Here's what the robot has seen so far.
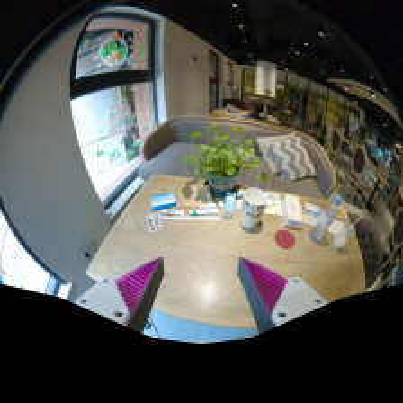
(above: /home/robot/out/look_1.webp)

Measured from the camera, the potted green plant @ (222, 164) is 59.2 cm away.
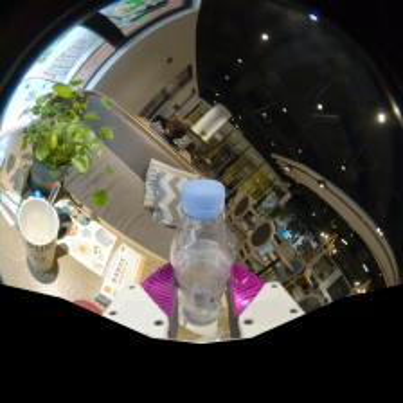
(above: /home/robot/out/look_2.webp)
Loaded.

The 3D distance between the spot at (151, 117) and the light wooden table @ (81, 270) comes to 452.5 cm.
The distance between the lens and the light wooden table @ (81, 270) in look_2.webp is 24.3 cm.
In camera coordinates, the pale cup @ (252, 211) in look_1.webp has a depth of 50.6 cm.
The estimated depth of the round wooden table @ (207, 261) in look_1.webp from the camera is 47.4 cm.
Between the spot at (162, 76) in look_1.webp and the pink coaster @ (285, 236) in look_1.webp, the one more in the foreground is the pink coaster @ (285, 236) in look_1.webp.
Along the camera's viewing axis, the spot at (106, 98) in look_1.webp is 90.6 cm out.
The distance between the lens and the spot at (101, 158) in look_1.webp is 110.1 cm.
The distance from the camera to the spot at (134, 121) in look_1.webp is 136.6 cm.
